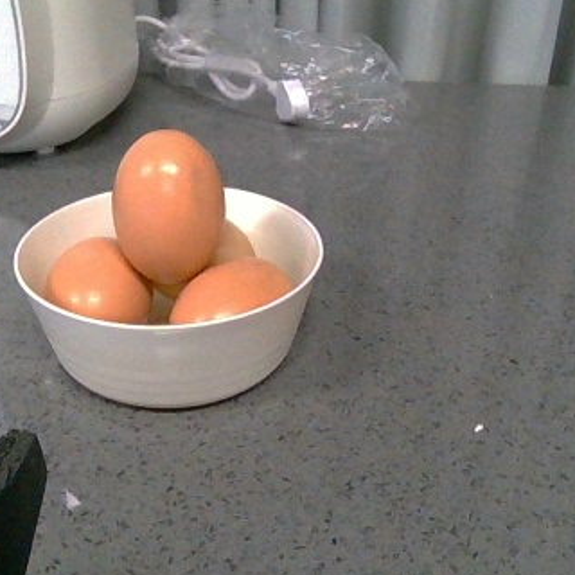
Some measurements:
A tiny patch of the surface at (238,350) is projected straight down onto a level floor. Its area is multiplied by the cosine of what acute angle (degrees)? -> 74°
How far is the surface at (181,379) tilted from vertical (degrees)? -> 15°
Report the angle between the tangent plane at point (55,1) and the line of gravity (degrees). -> 2°
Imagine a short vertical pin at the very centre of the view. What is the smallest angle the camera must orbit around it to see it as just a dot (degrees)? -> 60°
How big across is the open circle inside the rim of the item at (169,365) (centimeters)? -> 11.0 centimeters
